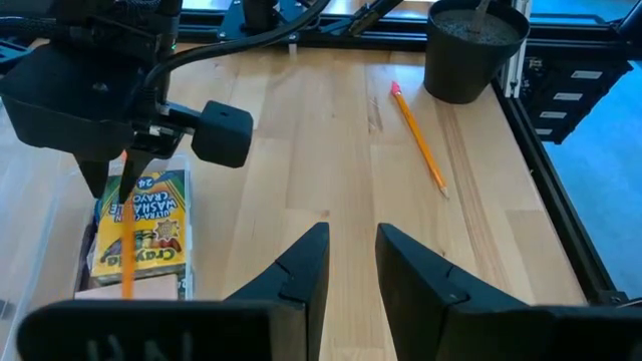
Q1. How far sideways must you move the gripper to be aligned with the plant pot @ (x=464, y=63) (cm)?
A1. Best guess: 15.9cm right.

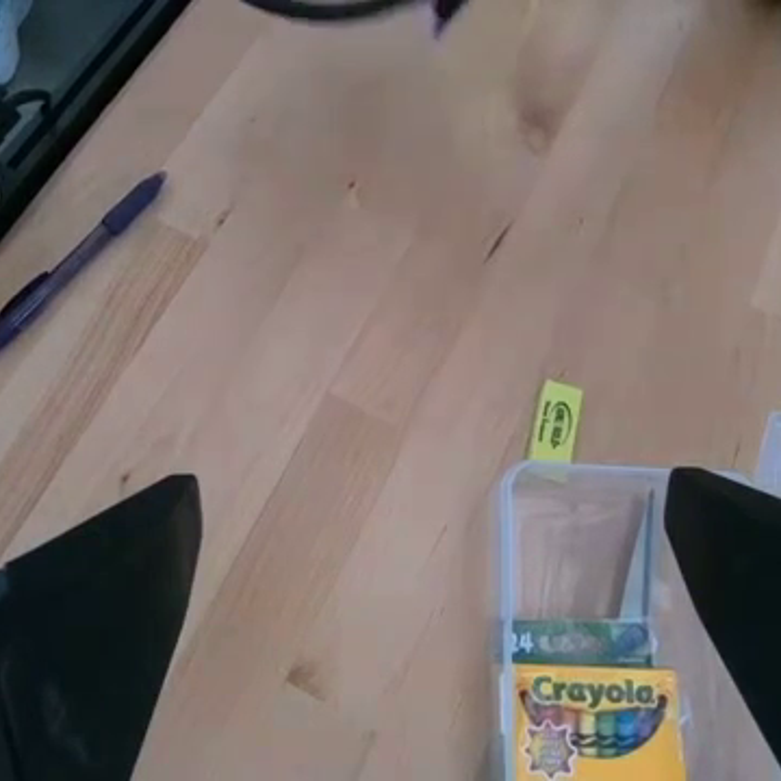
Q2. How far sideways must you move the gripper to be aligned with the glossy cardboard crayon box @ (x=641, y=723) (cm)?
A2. Best guess: 10.3cm right.

